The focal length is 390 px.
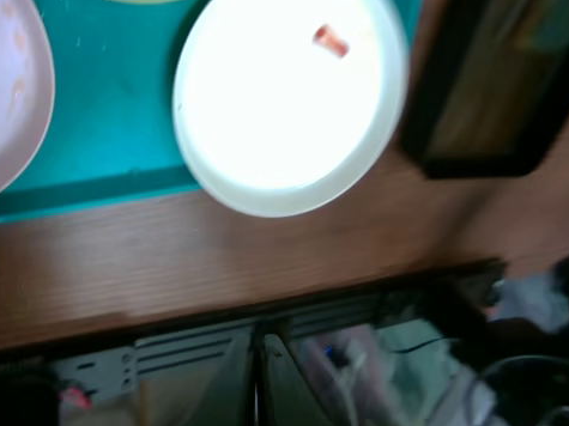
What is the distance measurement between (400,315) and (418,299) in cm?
3.4

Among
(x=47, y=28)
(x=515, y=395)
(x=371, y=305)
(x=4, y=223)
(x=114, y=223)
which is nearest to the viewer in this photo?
(x=47, y=28)

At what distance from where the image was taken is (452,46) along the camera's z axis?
33.2cm

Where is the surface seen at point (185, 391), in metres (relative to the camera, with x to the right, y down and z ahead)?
(-0.115, 0.207, 0.440)

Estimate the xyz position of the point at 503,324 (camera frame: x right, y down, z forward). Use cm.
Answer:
(24.8, 12.8, 45.7)

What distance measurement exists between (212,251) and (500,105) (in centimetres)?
34.2

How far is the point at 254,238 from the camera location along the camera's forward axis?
38.4 centimetres

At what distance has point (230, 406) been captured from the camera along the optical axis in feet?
0.197

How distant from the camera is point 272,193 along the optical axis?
336mm

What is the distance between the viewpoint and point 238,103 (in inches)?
11.46

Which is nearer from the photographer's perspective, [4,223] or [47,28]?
[47,28]

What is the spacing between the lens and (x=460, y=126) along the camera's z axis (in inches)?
16.61

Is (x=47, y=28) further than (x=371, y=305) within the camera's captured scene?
No

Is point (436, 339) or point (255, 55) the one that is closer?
point (255, 55)

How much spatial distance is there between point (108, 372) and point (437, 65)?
41.5cm

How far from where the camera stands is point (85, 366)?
1.134 feet

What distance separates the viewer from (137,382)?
39.4 cm

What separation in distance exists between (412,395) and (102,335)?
41.5cm

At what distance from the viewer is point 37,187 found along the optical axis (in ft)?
0.861

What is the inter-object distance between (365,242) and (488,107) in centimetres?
19.3

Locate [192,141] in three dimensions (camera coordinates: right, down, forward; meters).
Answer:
(-0.068, -0.052, 0.280)

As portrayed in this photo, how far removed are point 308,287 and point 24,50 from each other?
35.6 cm

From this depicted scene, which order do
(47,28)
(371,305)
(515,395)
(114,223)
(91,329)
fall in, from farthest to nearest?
1. (371,305)
2. (515,395)
3. (91,329)
4. (114,223)
5. (47,28)
